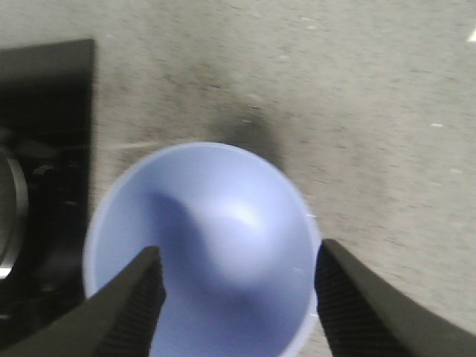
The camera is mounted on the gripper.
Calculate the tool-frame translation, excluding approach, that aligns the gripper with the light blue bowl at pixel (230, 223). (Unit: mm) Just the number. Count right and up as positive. (-6, -71)
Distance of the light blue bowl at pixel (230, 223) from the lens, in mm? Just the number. 291
